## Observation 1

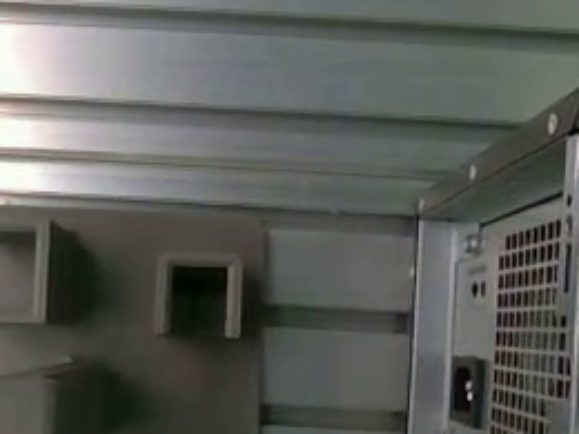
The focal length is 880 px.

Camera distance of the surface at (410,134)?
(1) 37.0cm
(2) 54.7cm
1
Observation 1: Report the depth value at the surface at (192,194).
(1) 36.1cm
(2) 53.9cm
1
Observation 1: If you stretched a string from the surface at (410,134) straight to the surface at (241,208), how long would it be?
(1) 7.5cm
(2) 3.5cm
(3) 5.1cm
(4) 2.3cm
1
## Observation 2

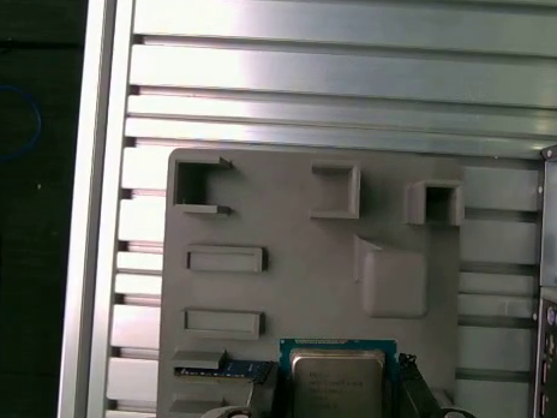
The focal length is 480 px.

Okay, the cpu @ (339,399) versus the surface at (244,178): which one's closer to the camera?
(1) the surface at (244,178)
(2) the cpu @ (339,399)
2
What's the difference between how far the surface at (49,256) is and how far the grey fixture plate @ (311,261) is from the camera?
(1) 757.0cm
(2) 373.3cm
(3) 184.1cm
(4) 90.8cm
4
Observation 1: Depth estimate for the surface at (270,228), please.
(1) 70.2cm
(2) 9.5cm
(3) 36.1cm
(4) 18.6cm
3
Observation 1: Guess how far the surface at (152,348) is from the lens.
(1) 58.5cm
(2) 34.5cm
2
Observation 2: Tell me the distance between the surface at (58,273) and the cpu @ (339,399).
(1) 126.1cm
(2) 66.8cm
1
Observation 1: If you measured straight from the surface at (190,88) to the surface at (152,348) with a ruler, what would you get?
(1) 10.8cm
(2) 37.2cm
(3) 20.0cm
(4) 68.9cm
1
